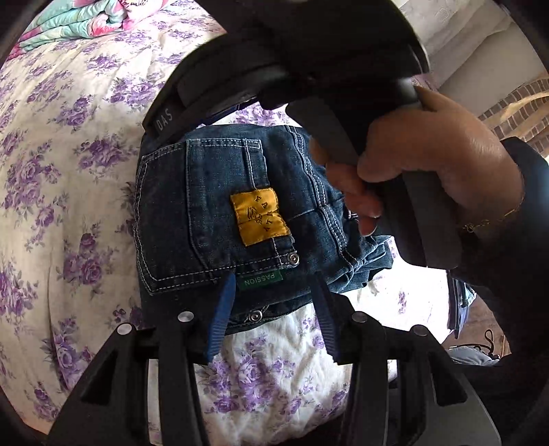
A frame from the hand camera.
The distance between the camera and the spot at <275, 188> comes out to 163 mm.
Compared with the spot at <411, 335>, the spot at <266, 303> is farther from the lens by 78 mm.
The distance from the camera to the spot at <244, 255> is 137 mm.
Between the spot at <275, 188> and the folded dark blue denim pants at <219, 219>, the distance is 52 mm.
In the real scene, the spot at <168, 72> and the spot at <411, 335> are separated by 346 mm, point to point.
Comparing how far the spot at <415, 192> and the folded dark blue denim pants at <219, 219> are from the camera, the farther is the folded dark blue denim pants at <219, 219>.
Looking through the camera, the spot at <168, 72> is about 200 mm away.
